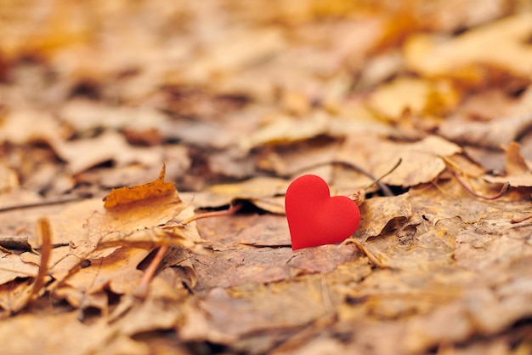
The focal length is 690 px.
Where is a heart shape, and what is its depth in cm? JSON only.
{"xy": [318, 214], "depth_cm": 29.7}
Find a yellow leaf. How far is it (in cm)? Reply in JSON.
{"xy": [140, 192], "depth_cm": 31.4}
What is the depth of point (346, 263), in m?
0.28
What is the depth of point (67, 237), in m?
0.32
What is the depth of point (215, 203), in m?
0.36
